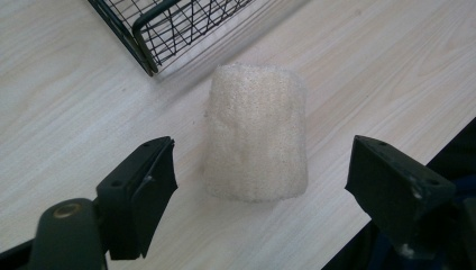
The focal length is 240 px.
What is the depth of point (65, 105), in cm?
16.7
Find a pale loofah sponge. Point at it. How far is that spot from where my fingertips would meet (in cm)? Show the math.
Where the fingertips would meet: pixel (258, 151), depth ≈ 11.4 cm
Pale loofah sponge: pixel (255, 159), depth ≈ 13.0 cm
Forward = object depth - fingertip depth = 13.0 - 11.4 = 1.6 cm
Right of the fingertips ≈ 0.0 cm
Down from the fingertips ≈ 0.5 cm
Total distance = √(forward² + right² + down²) = √(1.6² + 0.0² + 0.5²) = 1.7 cm
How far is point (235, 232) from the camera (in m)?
0.192
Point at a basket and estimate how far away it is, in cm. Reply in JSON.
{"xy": [184, 16], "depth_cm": 18.3}
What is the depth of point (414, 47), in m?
0.226
